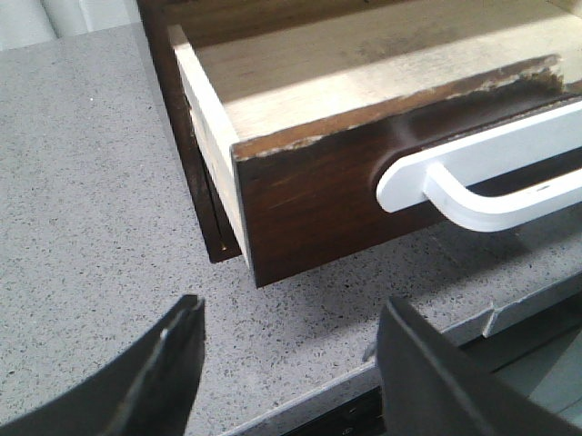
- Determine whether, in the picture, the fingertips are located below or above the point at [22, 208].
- below
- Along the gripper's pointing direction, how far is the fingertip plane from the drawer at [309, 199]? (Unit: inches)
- 2.8 in
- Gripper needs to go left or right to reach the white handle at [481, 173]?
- right
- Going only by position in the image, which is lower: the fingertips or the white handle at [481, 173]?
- the fingertips
